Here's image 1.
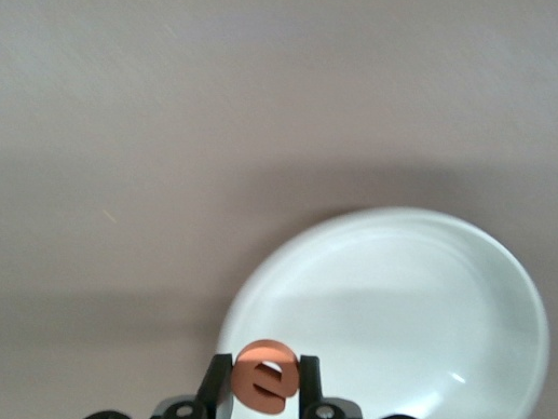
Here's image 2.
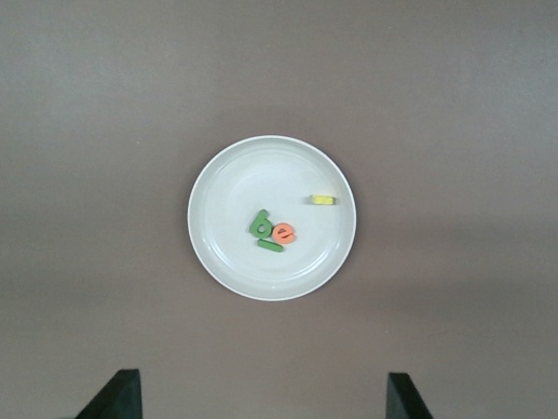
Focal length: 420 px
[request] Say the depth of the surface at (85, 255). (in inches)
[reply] 20.9 in
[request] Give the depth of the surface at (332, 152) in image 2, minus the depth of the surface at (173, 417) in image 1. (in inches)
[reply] 15.2 in
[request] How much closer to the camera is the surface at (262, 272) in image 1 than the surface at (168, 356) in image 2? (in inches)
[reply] 12.8 in
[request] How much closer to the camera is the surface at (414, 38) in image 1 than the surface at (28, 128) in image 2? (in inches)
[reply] 11.1 in
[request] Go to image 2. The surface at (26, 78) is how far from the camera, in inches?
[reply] 19.6 in
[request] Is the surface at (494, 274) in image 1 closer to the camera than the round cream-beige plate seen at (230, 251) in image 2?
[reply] Yes
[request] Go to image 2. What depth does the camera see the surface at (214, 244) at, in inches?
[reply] 20.1 in
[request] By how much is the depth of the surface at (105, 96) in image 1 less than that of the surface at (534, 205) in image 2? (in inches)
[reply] 10.8 in
